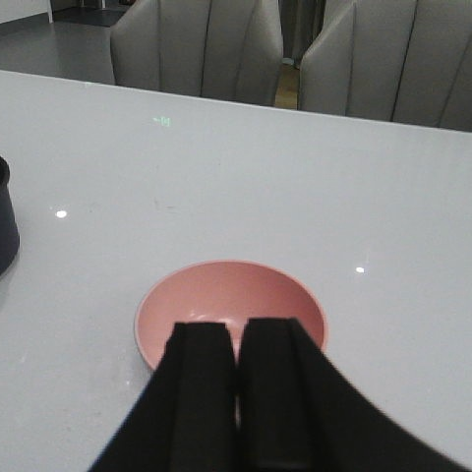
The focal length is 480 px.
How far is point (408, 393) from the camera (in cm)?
36.6
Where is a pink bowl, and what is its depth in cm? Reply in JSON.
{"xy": [229, 292], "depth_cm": 40.3}
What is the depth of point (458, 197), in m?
0.630
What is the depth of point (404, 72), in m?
1.222
